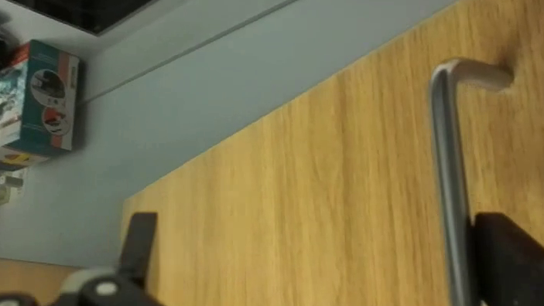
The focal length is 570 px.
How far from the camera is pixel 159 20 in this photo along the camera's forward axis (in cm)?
116.3

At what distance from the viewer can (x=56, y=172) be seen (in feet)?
4.36

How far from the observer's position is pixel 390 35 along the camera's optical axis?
0.83 metres

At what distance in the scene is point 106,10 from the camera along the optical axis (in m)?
1.15

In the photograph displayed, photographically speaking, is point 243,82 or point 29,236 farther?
point 29,236

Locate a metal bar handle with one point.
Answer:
[447,167]

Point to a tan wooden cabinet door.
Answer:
(273,190)

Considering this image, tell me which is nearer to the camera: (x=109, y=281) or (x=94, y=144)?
(x=109, y=281)

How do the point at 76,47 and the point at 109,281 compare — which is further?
the point at 76,47

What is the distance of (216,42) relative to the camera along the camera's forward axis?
1050mm

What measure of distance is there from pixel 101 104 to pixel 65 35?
17.5 centimetres

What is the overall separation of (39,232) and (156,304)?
1348 mm

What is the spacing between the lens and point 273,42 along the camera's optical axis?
3.163 ft

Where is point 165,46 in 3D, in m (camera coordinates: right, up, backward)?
(-0.217, 0.217, -1.143)

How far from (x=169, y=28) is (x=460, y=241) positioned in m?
1.05

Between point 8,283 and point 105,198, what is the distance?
786mm

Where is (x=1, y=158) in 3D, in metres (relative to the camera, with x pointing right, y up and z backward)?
(-0.634, -0.011, -1.264)

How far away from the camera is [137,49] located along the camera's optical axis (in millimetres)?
1204

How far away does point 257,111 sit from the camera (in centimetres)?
96.1
